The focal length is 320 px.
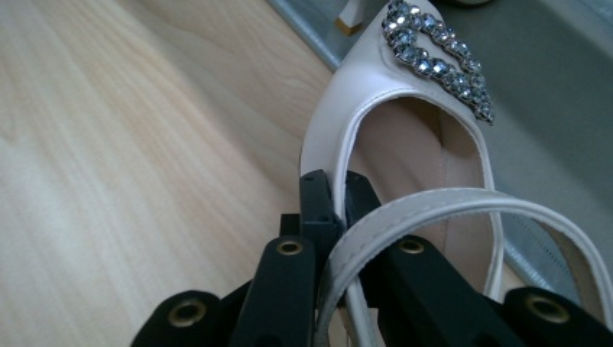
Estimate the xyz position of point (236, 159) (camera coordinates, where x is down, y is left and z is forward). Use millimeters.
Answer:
(-8, 41, 186)

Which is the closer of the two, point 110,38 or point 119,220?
point 119,220

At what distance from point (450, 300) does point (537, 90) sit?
0.829 ft

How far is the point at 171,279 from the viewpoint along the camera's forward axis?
158 mm

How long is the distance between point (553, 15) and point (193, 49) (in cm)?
30.2

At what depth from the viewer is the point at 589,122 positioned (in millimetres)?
233

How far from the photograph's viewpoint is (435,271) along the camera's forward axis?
61 millimetres

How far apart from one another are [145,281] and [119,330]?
2.3 centimetres

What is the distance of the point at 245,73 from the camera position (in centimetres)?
20.8

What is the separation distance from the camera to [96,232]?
0.527 feet

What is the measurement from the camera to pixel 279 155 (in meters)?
0.19

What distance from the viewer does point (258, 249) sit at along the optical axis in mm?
169

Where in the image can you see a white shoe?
[405, 145]

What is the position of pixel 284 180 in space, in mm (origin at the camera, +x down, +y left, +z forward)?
(4, 13, 185)

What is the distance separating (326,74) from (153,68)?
0.11 meters

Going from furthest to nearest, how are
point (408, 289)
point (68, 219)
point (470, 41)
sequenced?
point (470, 41) > point (68, 219) > point (408, 289)

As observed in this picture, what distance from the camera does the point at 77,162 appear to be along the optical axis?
172 millimetres

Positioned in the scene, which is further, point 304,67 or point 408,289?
point 304,67
